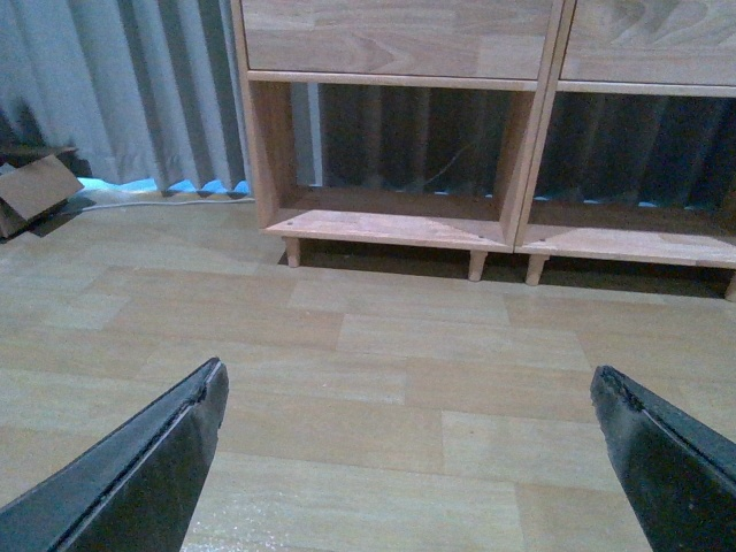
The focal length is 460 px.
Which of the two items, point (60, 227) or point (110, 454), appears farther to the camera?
point (60, 227)

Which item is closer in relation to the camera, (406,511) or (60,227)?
(406,511)

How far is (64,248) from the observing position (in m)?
1.21

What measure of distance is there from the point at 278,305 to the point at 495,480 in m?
0.57

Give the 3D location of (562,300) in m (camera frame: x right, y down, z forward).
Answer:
(0.458, 0.043, 1.072)

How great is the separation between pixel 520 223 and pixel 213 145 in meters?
0.93

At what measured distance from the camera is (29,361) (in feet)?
2.81

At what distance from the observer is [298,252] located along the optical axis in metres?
1.17

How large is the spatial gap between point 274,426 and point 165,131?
101.2cm

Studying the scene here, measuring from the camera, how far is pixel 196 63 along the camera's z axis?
1229mm

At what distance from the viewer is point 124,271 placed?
44.46 inches

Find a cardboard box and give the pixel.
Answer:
(36, 190)

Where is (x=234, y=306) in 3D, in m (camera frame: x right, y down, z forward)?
(-0.296, 0.053, 1.018)

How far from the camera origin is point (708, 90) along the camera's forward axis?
822 millimetres

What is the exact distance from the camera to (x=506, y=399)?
80.6 cm

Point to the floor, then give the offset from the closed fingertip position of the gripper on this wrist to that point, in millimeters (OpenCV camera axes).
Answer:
(380, 345), offset (16, 105, 819)

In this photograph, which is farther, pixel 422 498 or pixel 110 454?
pixel 422 498

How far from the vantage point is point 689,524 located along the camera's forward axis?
0.07 m

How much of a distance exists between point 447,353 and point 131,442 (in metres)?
0.86
